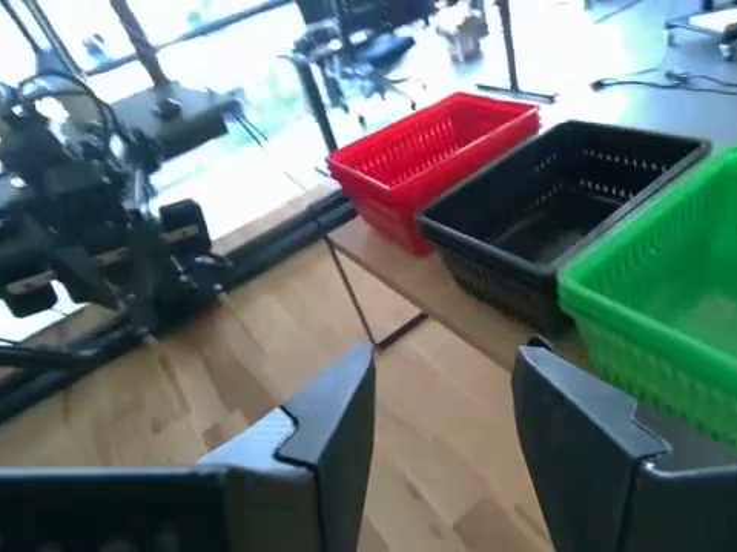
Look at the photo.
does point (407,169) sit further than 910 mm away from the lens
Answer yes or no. no
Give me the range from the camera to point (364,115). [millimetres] around 3880 mm
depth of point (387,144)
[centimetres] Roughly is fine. around 46 cm
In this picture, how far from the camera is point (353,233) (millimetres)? around 465 mm
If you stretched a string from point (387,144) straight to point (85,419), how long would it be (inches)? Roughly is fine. around 19 in
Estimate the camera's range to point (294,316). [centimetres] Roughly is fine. around 65 cm
